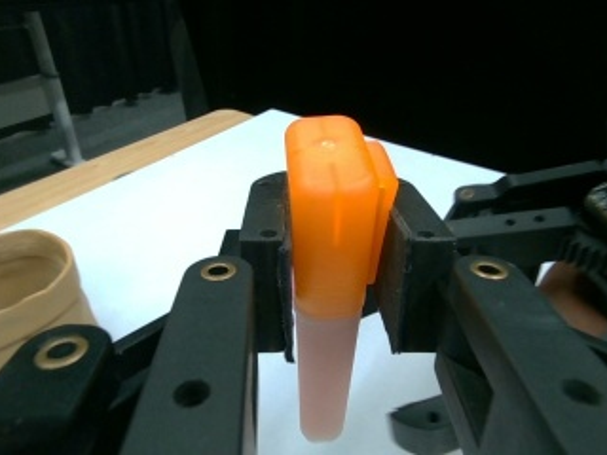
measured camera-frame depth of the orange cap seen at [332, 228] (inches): 3.4
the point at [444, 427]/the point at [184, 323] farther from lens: point at [444, 427]
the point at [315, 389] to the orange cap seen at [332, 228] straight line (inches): 2.6
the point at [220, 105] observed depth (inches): 56.4
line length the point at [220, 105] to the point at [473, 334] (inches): 57.9
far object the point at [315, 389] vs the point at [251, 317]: point at [315, 389]
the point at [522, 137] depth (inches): 32.1
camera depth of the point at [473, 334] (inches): 2.6
